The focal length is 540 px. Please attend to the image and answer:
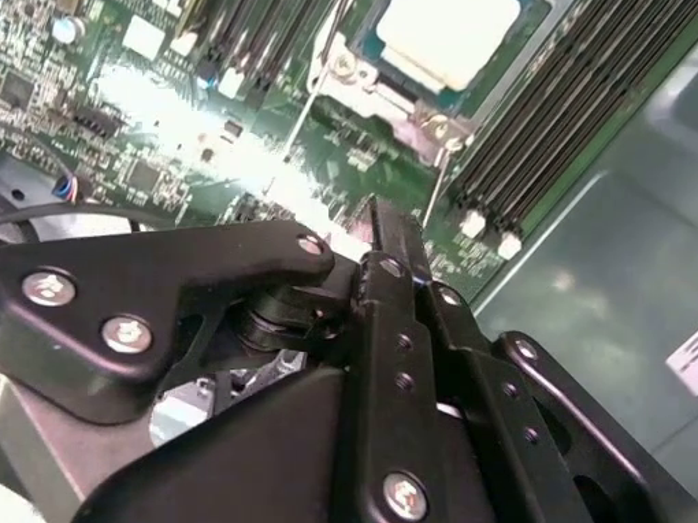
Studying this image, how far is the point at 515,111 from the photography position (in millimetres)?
225

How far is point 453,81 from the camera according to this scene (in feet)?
0.70

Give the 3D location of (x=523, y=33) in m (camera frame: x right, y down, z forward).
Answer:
(0.069, -0.090, 0.212)

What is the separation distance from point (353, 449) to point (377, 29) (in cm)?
17.7

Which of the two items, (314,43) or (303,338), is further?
(314,43)

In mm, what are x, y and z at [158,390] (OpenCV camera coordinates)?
(-25, 17, 71)

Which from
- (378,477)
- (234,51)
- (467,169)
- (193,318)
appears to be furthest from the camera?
(467,169)

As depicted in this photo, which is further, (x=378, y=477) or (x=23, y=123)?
(x=23, y=123)

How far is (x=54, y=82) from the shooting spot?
0.22 metres

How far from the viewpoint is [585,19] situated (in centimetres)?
21.1

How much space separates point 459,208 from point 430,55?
0.207 feet

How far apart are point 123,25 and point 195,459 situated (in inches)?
7.80

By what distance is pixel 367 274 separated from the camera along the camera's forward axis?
117 millimetres

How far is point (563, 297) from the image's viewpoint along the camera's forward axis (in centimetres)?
21.7

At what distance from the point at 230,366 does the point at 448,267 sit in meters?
0.17

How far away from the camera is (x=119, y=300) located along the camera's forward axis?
0.07m

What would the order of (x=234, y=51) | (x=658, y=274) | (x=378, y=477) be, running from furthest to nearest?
(x=234, y=51), (x=658, y=274), (x=378, y=477)

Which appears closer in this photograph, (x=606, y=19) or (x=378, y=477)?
(x=378, y=477)

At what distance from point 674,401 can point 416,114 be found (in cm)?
13.8

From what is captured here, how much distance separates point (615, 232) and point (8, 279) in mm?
204

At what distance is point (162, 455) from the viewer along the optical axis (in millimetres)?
62

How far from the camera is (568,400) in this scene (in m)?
0.11

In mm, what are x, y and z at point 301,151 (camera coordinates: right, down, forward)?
(-20, -48, 234)
